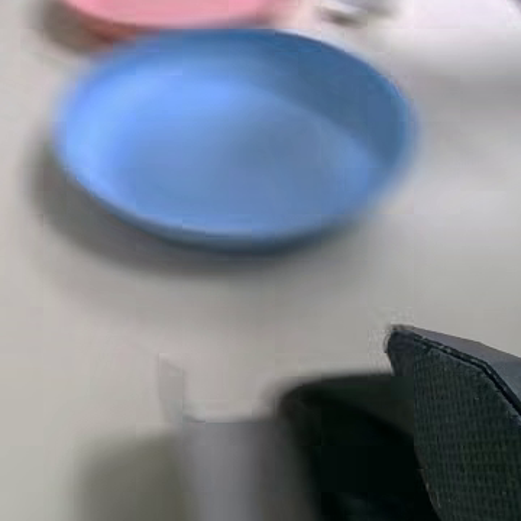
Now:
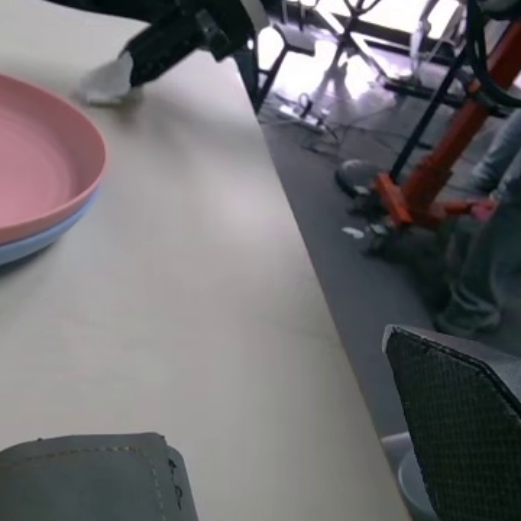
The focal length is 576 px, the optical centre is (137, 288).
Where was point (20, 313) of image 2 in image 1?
[381, 247]
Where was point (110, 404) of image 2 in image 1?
[490, 324]
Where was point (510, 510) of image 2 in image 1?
on the gripper
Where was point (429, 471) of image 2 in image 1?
on the gripper
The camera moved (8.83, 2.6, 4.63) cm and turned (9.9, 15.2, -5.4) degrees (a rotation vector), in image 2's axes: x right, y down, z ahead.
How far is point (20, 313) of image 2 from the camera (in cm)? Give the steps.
Match in image 1: (381, 247)
Lens distortion: small
With the camera's turn undone = (381, 247) rotated by (-9.9, -15.2, 5.4) degrees = (214, 361)
Parallax in x = 214 − 20 = 194 px
Pixels from centre = 214 − 137 = 77 px
Depth = (focal length × move right − pixels from centre × move ahead) / parallax = (576 × 8.83 − 77 × 4.63) / 194 = (5086.08 − 356.51) / 194 = 4729.57 / 194 = 24.4 cm
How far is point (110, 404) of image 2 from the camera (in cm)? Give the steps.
Match in image 1: (490, 324)
Lens distortion: small
With the camera's turn undone = (490, 324) rotated by (-9.9, -15.2, 5.4) degrees = (303, 440)
Parallax in x = 303 − 110 = 193 px
Pixels from centre = 303 − 137 = 166 px
Depth = (focal length × move right − pixels from centre × move ahead) / parallax = (576 × 8.83 − 166 × 4.63) / 193 = (5086.08 − 768.58) / 193 = 4317.5 / 193 = 22.4 cm
